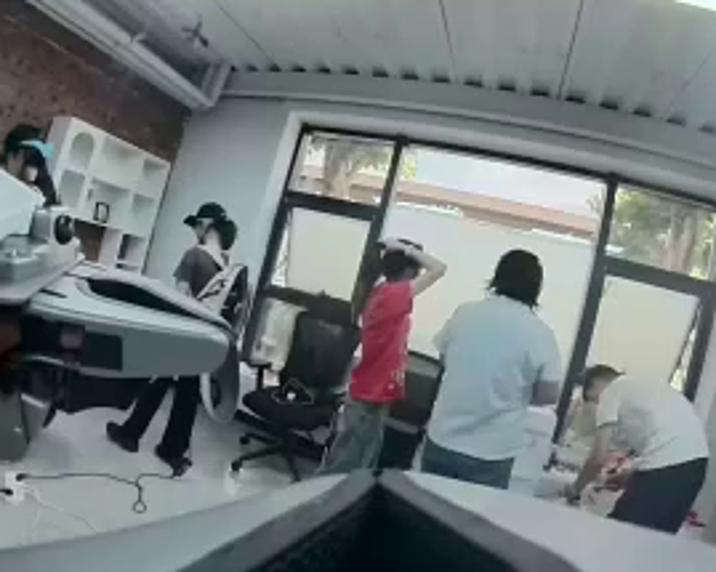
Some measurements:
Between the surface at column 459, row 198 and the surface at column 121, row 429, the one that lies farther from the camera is the surface at column 459, row 198.
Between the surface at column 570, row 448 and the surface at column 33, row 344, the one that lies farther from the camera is the surface at column 570, row 448.
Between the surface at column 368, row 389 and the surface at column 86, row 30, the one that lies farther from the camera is the surface at column 86, row 30.
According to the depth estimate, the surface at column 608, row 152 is 2.46 m from the camera.
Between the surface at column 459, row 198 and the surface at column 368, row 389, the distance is 2.02 m.
